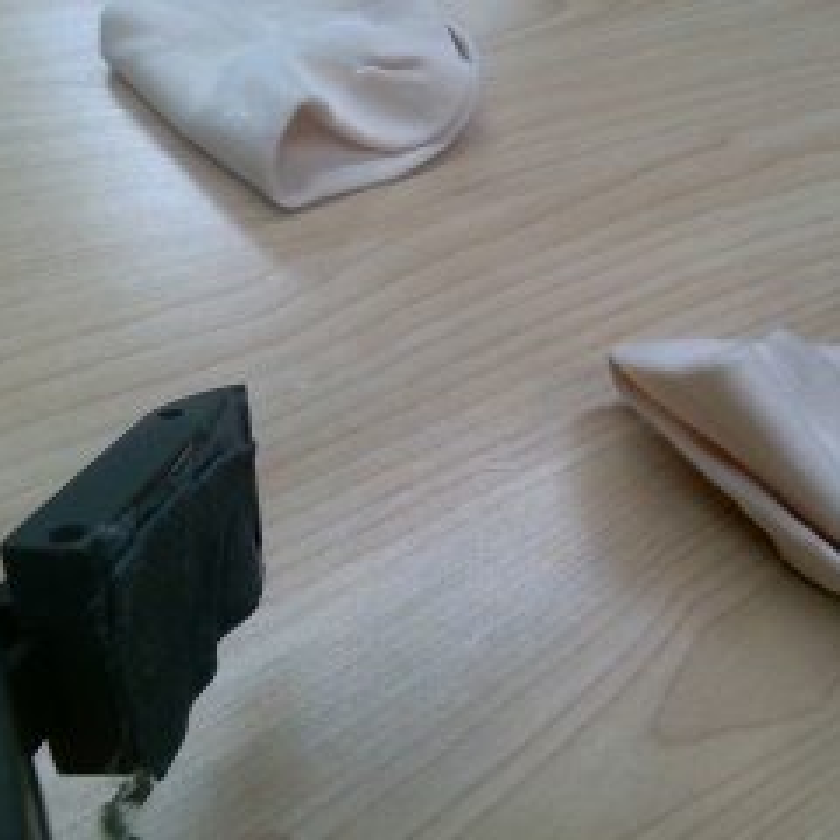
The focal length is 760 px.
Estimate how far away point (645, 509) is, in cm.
15.6
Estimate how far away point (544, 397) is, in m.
0.17
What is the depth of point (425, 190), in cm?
20.7
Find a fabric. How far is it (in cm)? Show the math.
Position in the image: (316, 89)
Endpoints: (152, 103), (474, 103)
Size in pixels = 474 - 152 = 322 px
Actual size ≈ 8.7 cm
Distance = focal length · actual size / size in pixels = 760 · 8.7 / 322 = 20.5 cm
